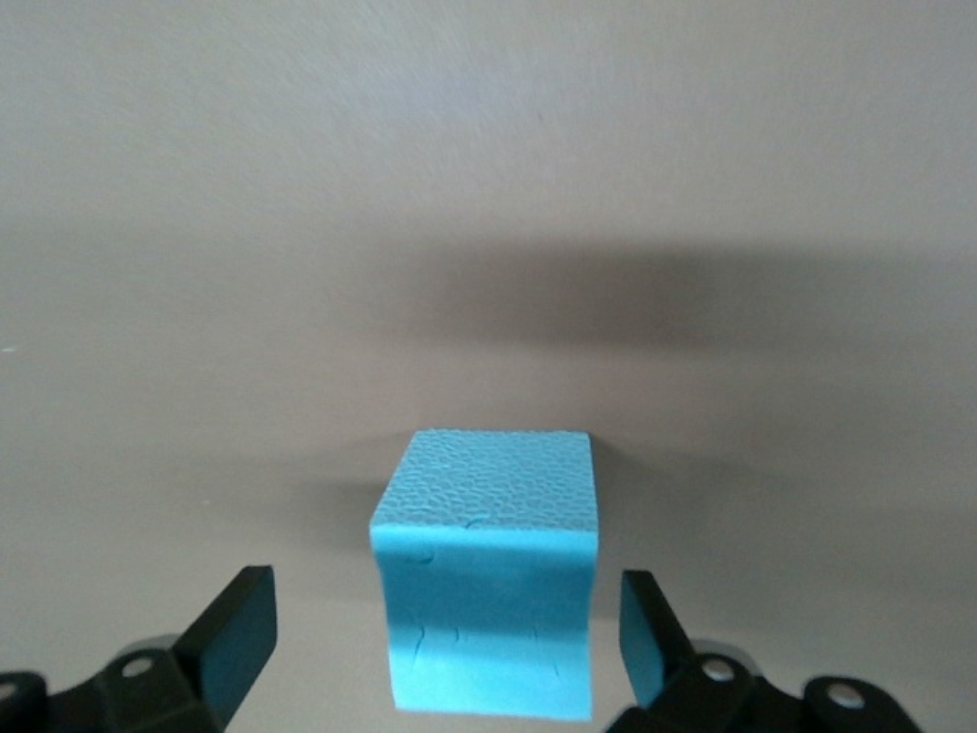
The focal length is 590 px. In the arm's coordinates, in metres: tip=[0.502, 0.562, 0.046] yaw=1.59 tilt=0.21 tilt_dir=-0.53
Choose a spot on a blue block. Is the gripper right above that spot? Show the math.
Blue block: at (483, 526)
Spot straight below the gripper: (453, 584)
Error right in the image ≈ 0.008 m
Error up in the image ≈ 0.018 m
Image right, in the arm's axes = (cos(yaw), sin(yaw)) = (cos(1.59), sin(1.59)) = (-0.019, 1.000)
Image up, in the arm's axes = (-sin(yaw), cos(yaw)) = (-1.000, -0.019)
Move = error right * image right + error up * image up = 0.008 * (-0.019, 1.000) + 0.018 * (-1.000, -0.019) = (-0.018, 0.008) m
Goal = tip + move = (0.502, 0.562) + (-0.018, 0.008) = (0.484, 0.570) m
Distance to move = sqrt((-0.018)^2 + 0.008^2) = 0.01970 m
Lined up (within 0.02 m)? 0.01970 < 0.02, so yes
